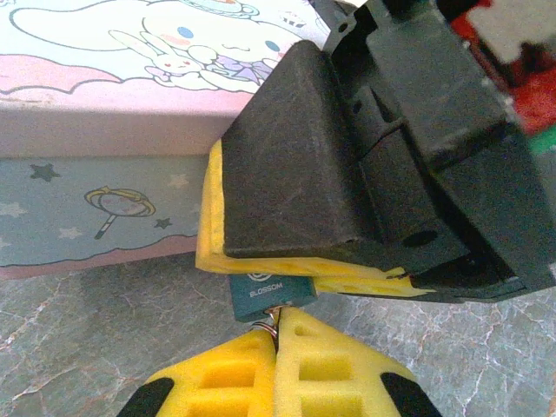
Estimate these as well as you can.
Give the depth of the bench located at 79,348 relative to the camera.
(A) 14.7 cm
(B) 29.2 cm
(A)
Estimate the distance between the camera and the key located at 275,317.
(A) 6.3 cm
(B) 9.0 cm
(B)
Tell me how far into the scene the padlock located at 270,294 sits, measured from the camera.
(A) 5.4 cm
(B) 14.1 cm
(C) 8.7 cm
(D) 22.7 cm
(C)
Point 373,373 vs point 76,290, which is nearer the lens?
(A) point 76,290
(B) point 373,373
(B)
Report the depth value at point 539,397.
(A) 28.6 cm
(B) 14.7 cm
(C) 55.5 cm
(D) 7.6 cm
(B)
